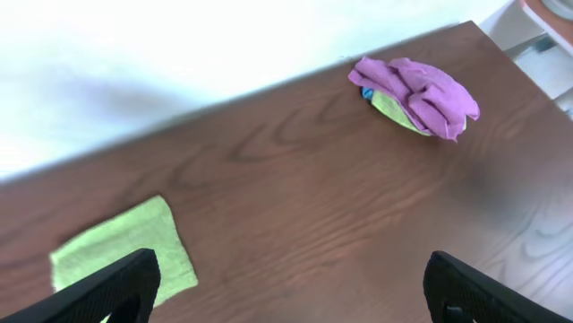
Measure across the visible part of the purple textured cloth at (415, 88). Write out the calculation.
Physical span: about 23.8 cm
Edge pixels: (373, 59), (465, 124)
Span in pixels = sqrt((465 - 373)^2 + (124 - 59)^2) = 113 px
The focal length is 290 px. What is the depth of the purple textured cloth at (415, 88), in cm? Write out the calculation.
Distance from the camera = focal length * physical span / span in pixels = 290 * 23.8 / 113 = 61.1 cm
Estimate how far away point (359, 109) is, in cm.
64.1
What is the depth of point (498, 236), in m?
0.575
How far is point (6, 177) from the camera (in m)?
0.455
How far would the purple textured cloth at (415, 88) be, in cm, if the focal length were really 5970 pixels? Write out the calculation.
Distance from the camera = focal length * physical span / span in pixels = 5970 * 23.8 / 113 = 1257.4 cm
